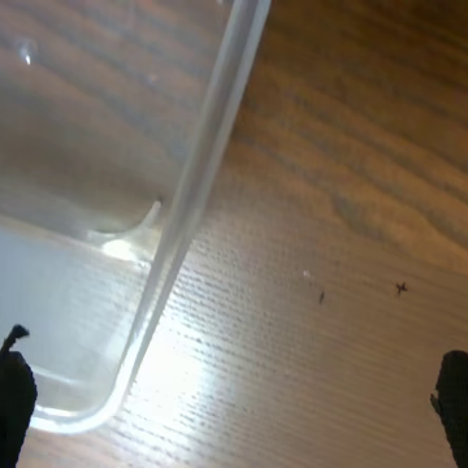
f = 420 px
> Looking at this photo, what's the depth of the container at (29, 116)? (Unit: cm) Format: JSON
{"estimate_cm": 19.3}
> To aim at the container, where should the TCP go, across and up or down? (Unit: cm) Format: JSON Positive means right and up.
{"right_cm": -9.4, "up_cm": 3.9}
